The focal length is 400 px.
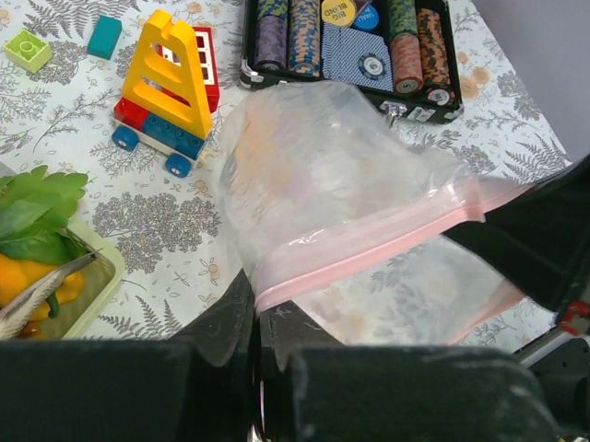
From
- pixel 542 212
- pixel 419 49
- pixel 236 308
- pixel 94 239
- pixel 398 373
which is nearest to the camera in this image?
pixel 398 373

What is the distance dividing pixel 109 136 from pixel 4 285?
0.199 m

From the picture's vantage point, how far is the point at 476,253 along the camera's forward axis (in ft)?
0.805

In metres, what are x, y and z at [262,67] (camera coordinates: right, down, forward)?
(-0.040, -0.181, 0.468)

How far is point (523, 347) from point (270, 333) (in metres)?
0.528

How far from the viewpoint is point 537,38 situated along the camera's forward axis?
25.72 inches

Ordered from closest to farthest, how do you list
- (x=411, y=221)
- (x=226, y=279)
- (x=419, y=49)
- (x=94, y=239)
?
(x=411, y=221)
(x=94, y=239)
(x=226, y=279)
(x=419, y=49)

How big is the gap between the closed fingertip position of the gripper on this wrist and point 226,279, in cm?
27.6

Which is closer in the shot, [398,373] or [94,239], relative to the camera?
[398,373]

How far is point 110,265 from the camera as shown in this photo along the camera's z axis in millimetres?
321

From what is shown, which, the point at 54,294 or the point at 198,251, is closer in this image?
the point at 54,294

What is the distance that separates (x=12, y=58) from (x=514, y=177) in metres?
0.656

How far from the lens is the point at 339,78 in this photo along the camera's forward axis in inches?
20.04

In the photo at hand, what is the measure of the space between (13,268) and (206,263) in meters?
0.177

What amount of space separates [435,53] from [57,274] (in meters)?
0.531

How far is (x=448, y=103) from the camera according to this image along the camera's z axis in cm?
55.1

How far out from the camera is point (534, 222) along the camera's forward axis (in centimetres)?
20.8

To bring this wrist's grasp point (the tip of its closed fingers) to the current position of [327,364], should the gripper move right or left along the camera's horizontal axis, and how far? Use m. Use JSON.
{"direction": "right", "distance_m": 0.017}

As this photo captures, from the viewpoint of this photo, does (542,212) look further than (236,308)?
Yes

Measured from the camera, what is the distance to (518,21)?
66.8 cm

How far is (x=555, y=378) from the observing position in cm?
45.4

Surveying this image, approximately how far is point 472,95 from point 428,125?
0.351 feet

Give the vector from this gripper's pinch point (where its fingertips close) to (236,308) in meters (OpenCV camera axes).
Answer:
(0.000, 0.001, -0.050)

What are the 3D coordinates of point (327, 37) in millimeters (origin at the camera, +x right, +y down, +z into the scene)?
(41, -240, 523)

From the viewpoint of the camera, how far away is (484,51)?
2.144ft

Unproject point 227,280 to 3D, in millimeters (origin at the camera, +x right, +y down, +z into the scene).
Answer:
(-73, 63, 415)

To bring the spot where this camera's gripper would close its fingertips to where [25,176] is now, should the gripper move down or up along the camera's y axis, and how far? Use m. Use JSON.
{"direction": "up", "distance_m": 0.057}
